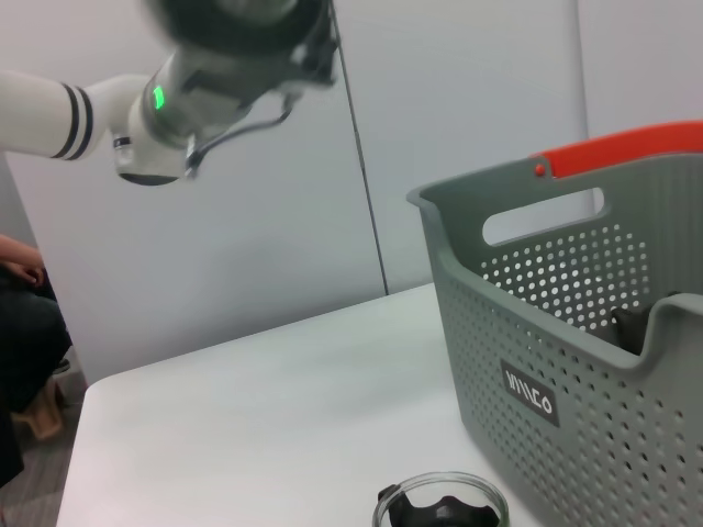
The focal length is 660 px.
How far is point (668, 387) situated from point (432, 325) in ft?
1.656

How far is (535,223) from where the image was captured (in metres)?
0.917

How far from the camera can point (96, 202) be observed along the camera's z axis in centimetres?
79.8

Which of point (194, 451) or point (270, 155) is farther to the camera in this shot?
point (270, 155)

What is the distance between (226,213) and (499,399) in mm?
499

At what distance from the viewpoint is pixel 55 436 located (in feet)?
8.125

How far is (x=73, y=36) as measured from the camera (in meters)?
0.735

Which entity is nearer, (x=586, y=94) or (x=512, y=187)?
(x=512, y=187)

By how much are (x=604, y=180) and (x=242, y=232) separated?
45.1 cm

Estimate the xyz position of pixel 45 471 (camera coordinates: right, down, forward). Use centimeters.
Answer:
(-104.9, 69.0, 225.3)

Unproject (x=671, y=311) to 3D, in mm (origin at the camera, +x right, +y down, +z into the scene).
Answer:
(111, 16, 237)

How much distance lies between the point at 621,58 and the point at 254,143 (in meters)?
0.455

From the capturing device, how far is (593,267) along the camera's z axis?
1.888ft

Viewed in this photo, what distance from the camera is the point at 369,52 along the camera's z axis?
80.1 cm

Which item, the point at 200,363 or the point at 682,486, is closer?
the point at 682,486

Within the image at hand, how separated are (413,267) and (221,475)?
42.3 cm

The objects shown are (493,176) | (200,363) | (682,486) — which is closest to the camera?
(682,486)

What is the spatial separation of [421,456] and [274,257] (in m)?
0.400

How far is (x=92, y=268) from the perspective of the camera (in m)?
0.822

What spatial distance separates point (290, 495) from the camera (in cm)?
51.2

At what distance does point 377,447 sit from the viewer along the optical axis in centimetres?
55.0

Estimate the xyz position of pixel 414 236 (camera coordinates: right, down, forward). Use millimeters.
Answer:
(75, -40, 882)

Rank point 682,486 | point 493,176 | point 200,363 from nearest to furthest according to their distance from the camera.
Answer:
point 682,486 < point 493,176 < point 200,363
